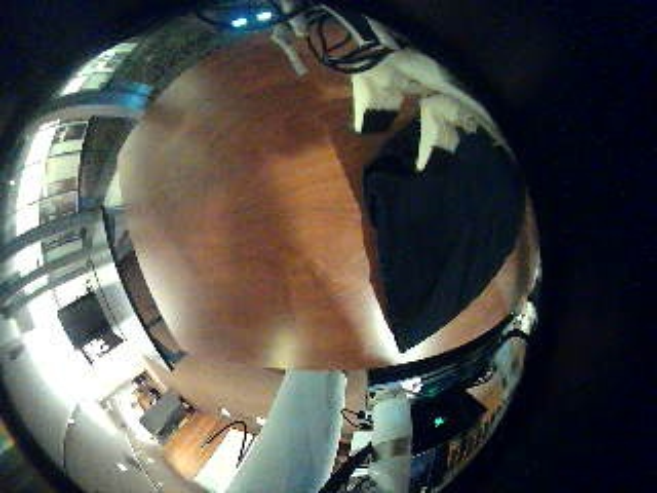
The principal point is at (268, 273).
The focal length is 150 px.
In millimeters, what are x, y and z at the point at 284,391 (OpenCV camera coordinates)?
(117, 815, 894)

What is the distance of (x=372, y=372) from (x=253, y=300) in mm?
335

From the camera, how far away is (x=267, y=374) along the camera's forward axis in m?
1.457

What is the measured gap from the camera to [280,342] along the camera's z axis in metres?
0.222

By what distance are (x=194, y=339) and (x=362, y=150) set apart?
43.5 centimetres

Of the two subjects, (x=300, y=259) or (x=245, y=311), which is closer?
(x=300, y=259)

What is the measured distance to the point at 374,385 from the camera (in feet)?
0.787

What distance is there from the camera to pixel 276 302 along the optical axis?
20.0cm

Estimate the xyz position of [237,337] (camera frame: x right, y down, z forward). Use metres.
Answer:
(-0.053, 0.114, 0.255)

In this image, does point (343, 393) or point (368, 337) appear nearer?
point (368, 337)

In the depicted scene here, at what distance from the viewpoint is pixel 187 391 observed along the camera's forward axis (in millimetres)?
3088

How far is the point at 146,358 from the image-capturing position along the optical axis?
3.652 meters

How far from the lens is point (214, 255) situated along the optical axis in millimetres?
212

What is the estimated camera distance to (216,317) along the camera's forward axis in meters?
0.256

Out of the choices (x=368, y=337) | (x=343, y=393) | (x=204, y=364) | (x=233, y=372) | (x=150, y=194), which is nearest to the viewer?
(x=368, y=337)

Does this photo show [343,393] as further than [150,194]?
Yes

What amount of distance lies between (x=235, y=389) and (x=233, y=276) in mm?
2451

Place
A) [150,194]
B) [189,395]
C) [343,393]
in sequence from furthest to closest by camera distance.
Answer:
[189,395]
[343,393]
[150,194]

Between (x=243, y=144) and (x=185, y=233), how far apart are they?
0.151m

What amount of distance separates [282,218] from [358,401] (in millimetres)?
1982

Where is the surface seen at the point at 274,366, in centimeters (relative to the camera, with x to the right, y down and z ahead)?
(1.2, 16.7, 24.8)

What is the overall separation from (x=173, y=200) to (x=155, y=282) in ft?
0.664

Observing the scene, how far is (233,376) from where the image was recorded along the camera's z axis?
176.7 cm
